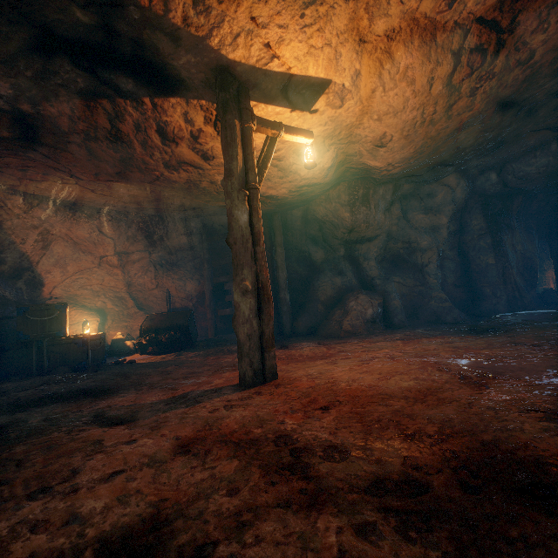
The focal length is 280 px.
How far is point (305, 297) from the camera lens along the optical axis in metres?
10.9

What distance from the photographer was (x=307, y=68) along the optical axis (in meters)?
4.76

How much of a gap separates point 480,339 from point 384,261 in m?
5.91

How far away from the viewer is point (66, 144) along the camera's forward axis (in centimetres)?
541

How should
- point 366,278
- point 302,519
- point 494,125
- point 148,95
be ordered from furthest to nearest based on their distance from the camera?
point 366,278
point 494,125
point 148,95
point 302,519

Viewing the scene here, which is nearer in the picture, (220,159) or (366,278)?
(220,159)

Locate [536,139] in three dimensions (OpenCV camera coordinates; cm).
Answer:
(767, -414, 830)

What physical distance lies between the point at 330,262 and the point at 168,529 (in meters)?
10.1

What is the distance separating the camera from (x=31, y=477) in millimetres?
1824

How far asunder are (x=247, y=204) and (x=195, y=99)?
253cm

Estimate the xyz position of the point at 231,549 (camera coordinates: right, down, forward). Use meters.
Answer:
(-0.20, 1.13, 1.17)

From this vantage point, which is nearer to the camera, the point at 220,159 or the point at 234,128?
the point at 234,128

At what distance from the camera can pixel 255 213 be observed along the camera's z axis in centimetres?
427

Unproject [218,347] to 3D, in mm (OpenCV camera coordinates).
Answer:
(-1716, 1939, 7902)

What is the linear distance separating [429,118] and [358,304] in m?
5.05

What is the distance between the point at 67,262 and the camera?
10438 millimetres

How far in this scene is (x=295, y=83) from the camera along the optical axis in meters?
4.97

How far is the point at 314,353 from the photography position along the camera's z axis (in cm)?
577

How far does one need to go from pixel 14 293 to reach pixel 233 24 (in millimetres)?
10794

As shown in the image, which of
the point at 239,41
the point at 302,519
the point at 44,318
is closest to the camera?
the point at 302,519

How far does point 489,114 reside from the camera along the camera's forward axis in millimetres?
5980

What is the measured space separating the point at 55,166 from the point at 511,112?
10301 mm

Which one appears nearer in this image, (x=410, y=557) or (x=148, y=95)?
(x=410, y=557)
